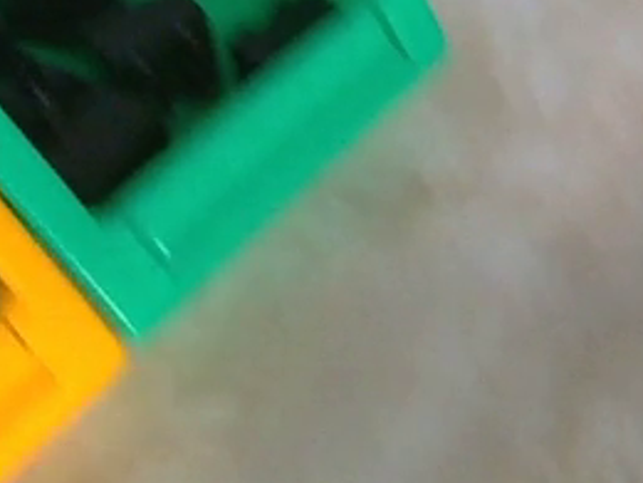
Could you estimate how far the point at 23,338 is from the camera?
0.731 feet

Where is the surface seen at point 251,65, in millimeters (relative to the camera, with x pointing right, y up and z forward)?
(-19, 49, 274)

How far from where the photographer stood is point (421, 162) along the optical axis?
0.293 m

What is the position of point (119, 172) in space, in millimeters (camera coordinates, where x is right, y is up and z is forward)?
(-50, 18, 256)

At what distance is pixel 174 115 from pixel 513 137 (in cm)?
10.2

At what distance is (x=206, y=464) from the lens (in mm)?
253

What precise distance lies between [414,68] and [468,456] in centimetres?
10.6

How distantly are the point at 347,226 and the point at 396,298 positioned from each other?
1.07 inches

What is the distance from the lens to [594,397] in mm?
252

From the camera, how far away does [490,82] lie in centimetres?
30.6

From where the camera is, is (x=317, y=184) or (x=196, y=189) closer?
(x=196, y=189)

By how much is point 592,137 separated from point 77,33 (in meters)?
0.161

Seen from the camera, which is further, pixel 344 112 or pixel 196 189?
pixel 344 112

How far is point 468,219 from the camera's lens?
28.2 centimetres

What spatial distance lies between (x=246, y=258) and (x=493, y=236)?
70mm

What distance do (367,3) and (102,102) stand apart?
0.076 meters

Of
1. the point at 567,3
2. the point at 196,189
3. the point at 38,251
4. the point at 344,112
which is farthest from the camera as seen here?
the point at 567,3

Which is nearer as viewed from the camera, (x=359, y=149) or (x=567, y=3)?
(x=359, y=149)

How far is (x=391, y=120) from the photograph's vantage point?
30.1cm

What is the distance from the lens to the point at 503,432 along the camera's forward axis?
250mm

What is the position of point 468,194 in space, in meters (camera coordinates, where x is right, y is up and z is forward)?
(0.044, 0.014, 0.286)

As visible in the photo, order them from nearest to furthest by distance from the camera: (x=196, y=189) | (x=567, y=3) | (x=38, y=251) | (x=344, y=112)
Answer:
(x=38, y=251) → (x=196, y=189) → (x=344, y=112) → (x=567, y=3)

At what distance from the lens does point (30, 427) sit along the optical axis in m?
0.227
